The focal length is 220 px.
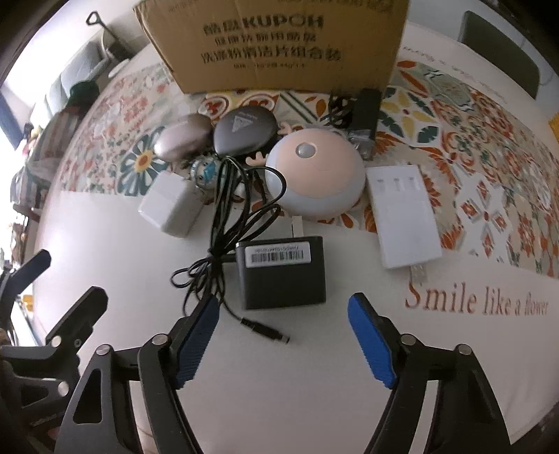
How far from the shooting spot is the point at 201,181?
0.152 meters

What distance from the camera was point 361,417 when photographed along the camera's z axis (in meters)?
0.120

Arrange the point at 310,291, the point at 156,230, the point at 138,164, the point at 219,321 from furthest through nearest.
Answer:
1. the point at 138,164
2. the point at 156,230
3. the point at 219,321
4. the point at 310,291

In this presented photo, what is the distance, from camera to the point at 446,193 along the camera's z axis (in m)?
0.149

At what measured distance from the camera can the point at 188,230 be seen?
0.550ft

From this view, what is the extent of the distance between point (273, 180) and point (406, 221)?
96mm

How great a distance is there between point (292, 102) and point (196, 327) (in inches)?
8.21

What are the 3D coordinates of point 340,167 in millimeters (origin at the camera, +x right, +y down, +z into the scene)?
(37, -47, 129)

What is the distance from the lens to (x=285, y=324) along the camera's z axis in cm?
14.4

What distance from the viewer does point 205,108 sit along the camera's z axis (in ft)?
0.647

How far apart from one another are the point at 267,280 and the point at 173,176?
0.109 meters

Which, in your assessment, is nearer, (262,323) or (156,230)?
(262,323)

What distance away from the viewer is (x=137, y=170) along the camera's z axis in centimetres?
19.2

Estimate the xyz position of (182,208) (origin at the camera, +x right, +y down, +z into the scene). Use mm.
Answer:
(-75, -24, 146)

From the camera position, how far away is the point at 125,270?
0.556 ft

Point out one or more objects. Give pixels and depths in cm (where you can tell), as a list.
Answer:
- round pink-and-white night light [314, 174]: 12.9 cm
- thin black cable [227, 217]
- black barrel plug [266, 332]: 14.0 cm
- flat white box [401, 217]: 13.4 cm
- champagne oval case [183, 137]: 16.1 cm
- black power adapter [281, 272]: 12.3 cm

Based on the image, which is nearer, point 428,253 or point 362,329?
point 362,329

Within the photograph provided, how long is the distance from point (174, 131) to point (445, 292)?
271mm
